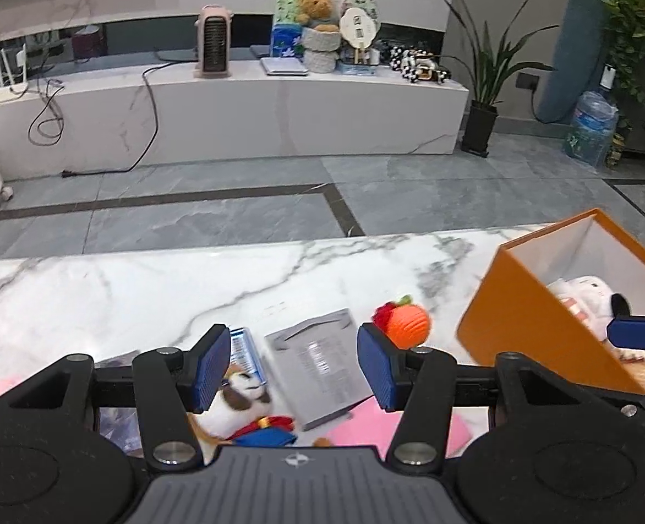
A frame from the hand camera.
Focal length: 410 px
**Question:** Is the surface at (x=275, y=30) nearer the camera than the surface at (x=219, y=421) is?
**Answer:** No.

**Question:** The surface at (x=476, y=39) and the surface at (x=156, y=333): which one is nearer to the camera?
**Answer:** The surface at (x=156, y=333).

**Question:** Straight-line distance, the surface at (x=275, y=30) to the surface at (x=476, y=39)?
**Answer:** 34.3in.

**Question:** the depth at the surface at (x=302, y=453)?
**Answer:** 2.5in.

